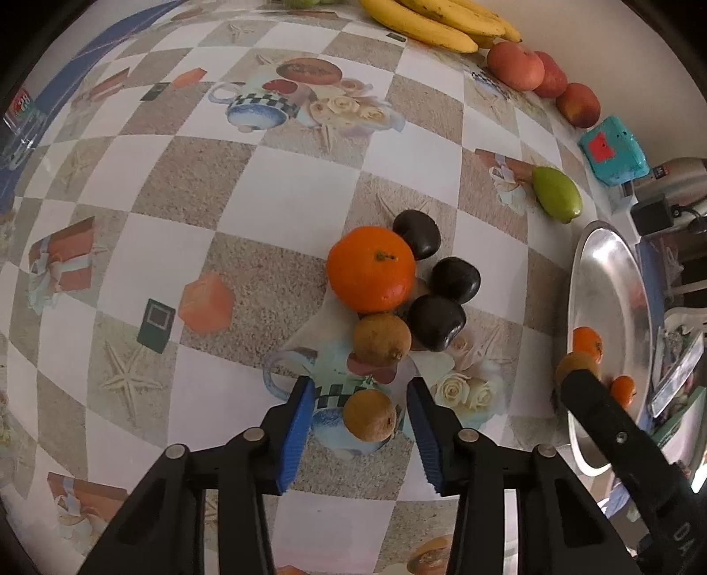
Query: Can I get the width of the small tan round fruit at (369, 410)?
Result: Approx. 2.3cm.
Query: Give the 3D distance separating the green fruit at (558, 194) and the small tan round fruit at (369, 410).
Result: Approx. 20.6cm.
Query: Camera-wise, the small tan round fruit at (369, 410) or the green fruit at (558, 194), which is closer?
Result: The small tan round fruit.
